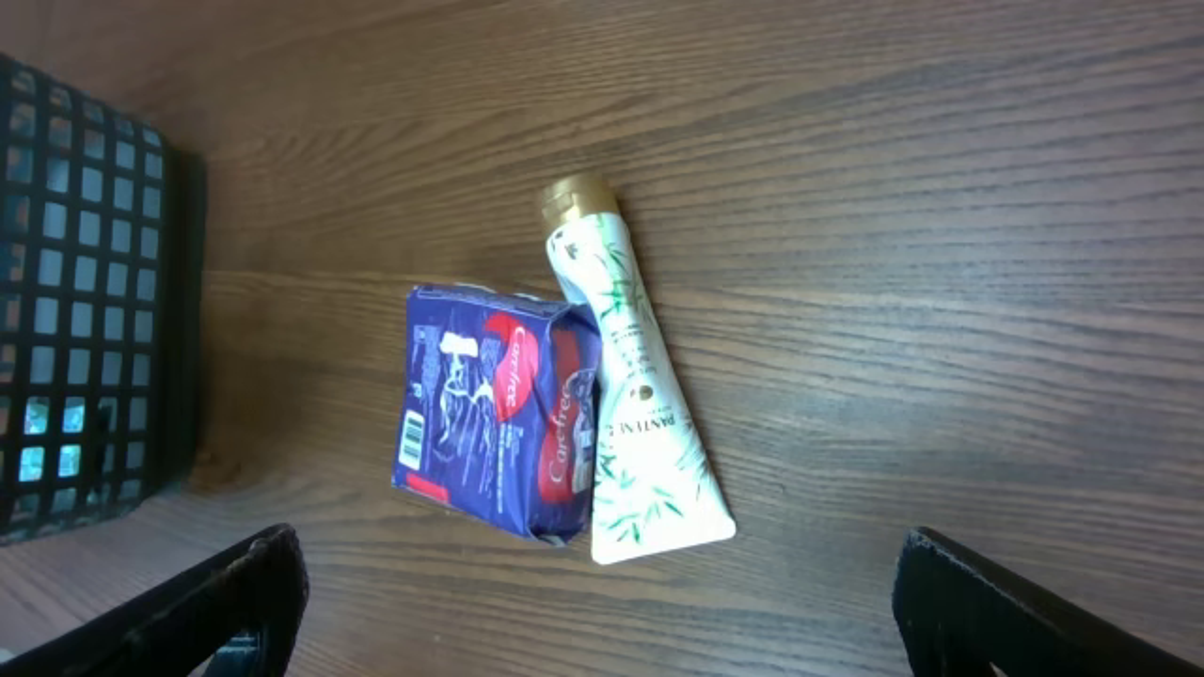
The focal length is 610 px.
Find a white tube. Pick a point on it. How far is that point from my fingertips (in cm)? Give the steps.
Where the fingertips would meet: pixel (595, 559), depth ≈ 9.5 cm
White tube: pixel (663, 514), depth ≈ 31.7 cm
Forward = object depth - fingertip depth = 31.7 - 9.5 = 22.2 cm
Right of the fingertips ≈ 3.5 cm
Down from the fingertips ≈ 5.8 cm
Total distance = √(forward² + right² + down²) = √(22.2² + 3.5² + 5.8²) = 23.2 cm
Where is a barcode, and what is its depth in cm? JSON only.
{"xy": [411, 424], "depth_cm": 36.2}
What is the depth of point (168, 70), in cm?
63.5
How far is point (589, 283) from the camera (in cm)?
33.2
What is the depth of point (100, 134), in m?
0.50
